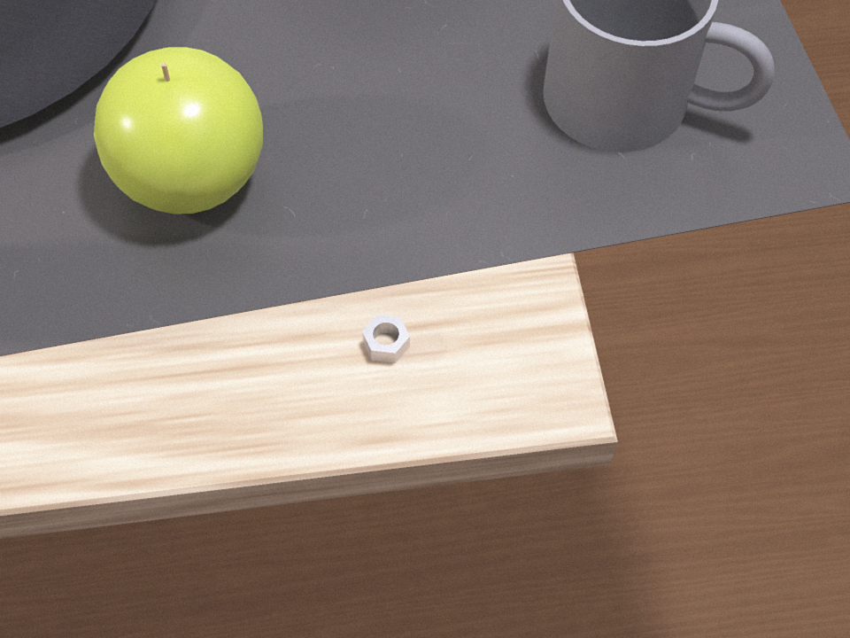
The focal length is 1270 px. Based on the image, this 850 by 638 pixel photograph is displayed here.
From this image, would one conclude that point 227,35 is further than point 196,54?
Yes

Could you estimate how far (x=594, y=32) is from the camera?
0.590 metres

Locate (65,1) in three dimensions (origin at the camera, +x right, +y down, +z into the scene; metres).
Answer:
(-0.197, -0.174, 0.696)

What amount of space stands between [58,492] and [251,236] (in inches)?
6.11

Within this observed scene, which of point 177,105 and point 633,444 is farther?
point 633,444

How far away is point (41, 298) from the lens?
23.81 inches

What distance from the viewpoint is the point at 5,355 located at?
1.934 feet

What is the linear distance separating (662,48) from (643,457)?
1015mm

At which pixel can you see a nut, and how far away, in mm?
(382, 328), 594 mm

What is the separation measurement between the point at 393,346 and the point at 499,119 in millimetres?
153

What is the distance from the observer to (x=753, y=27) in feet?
2.299

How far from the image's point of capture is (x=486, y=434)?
573 millimetres

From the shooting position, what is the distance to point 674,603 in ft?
4.774

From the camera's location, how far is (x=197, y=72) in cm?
58.4

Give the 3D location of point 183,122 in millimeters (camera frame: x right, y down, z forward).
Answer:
(-109, -89, 573)

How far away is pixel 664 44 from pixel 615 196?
0.280 feet

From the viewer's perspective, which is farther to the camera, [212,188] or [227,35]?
[227,35]

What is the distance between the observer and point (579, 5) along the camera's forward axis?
656 mm
